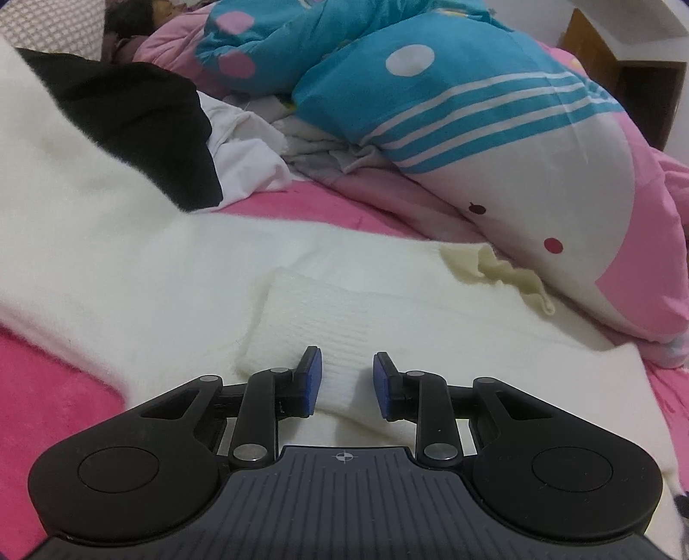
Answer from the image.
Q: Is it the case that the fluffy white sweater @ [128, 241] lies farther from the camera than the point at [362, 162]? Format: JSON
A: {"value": false}
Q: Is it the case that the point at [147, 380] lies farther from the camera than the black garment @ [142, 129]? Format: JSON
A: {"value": false}
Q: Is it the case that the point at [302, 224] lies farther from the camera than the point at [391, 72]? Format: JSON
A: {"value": false}
